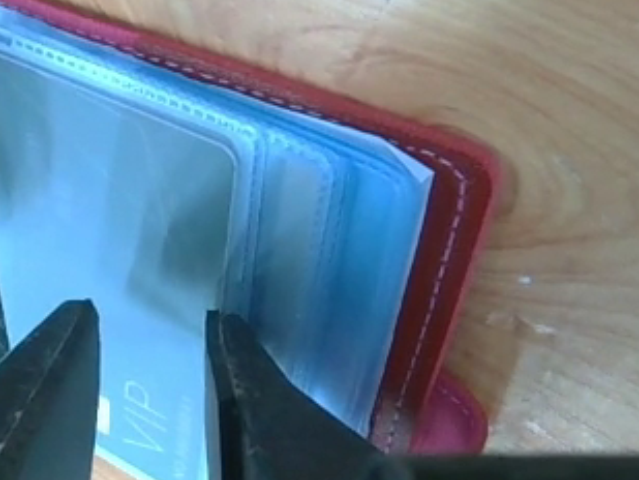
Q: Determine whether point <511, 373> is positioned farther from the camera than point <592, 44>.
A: yes
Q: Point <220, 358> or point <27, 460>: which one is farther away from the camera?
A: point <220, 358>
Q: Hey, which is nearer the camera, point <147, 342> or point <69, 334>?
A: point <69, 334>
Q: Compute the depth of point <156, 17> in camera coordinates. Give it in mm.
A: 133 mm
